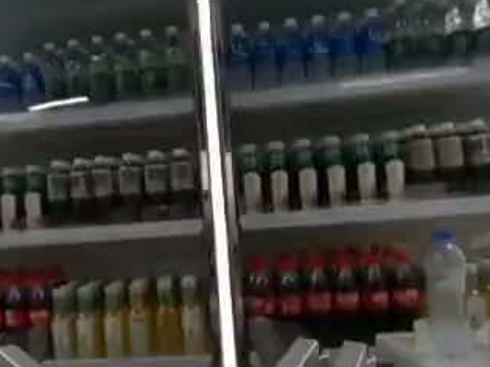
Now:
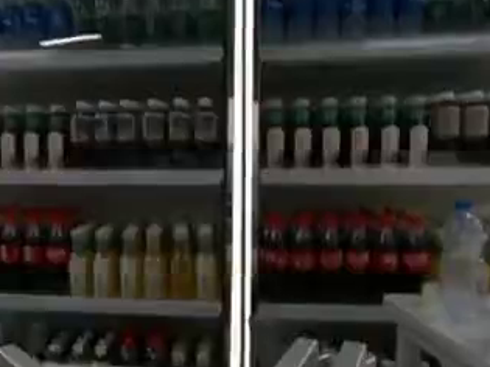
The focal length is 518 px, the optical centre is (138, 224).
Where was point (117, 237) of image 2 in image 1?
[100, 294]
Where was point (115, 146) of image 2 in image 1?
[94, 202]
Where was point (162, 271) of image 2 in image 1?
[148, 326]
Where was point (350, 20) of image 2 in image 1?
[314, 64]
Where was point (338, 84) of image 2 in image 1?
[309, 126]
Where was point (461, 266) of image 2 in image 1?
[448, 299]
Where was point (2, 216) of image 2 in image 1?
out of view
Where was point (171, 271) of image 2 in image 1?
[157, 326]
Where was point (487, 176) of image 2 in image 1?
[468, 206]
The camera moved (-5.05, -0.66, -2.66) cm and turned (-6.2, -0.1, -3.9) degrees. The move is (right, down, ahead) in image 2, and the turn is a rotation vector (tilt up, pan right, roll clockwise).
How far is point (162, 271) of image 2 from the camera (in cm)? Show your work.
Match in image 1: (148, 326)
Lens distortion: small
Corrected for the turn = (148, 326) rotated by (6.2, 0.1, 3.9) degrees = (144, 269)
Disparity in x = 144 - 162 = -18 px
Pixels from centre = 144 - 138 = 6 px
Depth = (focal length * move right - pixels from centre * move ahead) / disparity = (518 * (-5.05) - 6 * (-2.66)) / (-18) = (-2615.9 - (-15.96)) / (-18) = -2599.94 / (-18) = 144.4 cm
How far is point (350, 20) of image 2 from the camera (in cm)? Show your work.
Match in image 1: (314, 64)
Lens distortion: small
Corrected for the turn = (314, 64) rotated by (6.2, 0.1, 3.9) degrees = (335, 13)
Disparity in x = 335 - 350 = -15 px
Pixels from centre = 335 - 138 = 197 px
Depth = (focal length * move right - pixels from centre * move ahead) / disparity = (518 * (-5.05) - 197 * (-2.66)) / (-15) = (-2615.9 - (-524.02)) / (-15) = -2091.88 / (-15) = 139.5 cm
